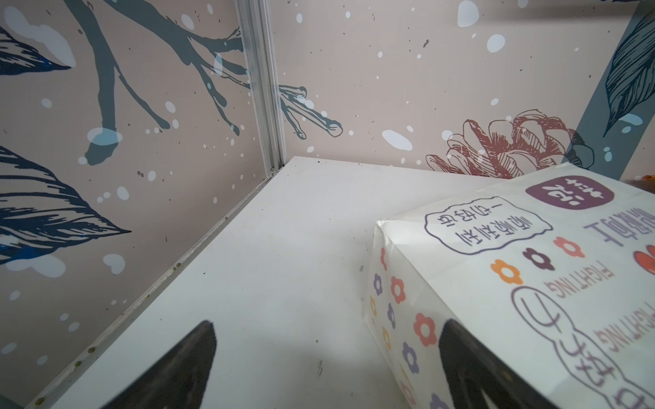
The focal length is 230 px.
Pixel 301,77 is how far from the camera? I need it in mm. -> It's roughly 460 mm from the lens.
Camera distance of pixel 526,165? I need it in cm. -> Somewhere near 41.8 cm.
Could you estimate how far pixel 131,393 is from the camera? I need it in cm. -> The depth is 6.2 cm.
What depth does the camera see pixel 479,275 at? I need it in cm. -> I'd say 11.5 cm.
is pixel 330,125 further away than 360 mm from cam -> Yep.
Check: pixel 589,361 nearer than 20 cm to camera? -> Yep.
